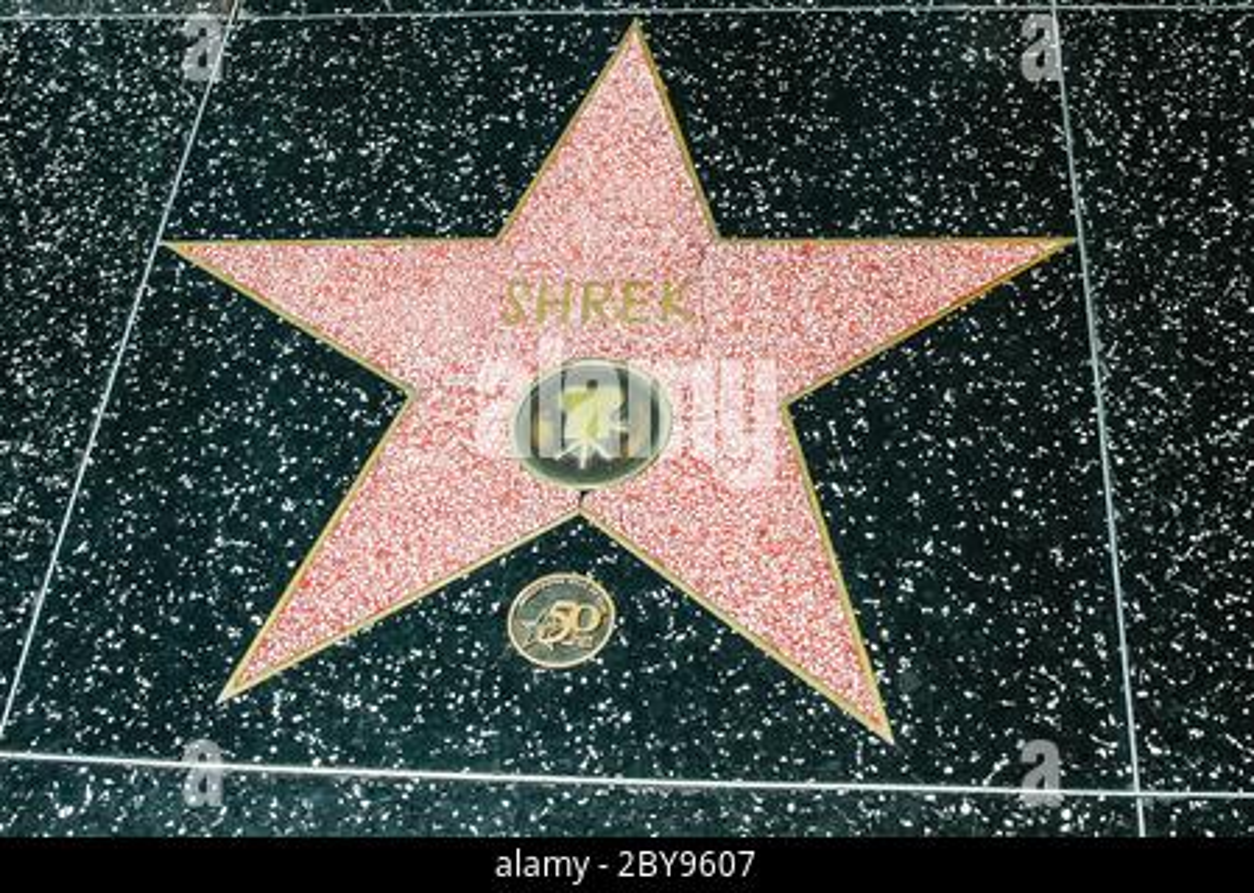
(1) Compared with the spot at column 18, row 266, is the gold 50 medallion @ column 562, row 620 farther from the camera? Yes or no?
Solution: No
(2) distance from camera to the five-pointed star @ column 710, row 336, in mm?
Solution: 1842 millimeters
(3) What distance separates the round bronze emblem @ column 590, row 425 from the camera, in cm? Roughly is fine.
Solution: 179 centimeters
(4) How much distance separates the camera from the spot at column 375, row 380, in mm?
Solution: 1849 millimeters
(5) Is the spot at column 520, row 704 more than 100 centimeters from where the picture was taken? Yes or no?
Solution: Yes
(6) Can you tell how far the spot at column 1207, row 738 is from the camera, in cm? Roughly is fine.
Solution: 162 centimeters
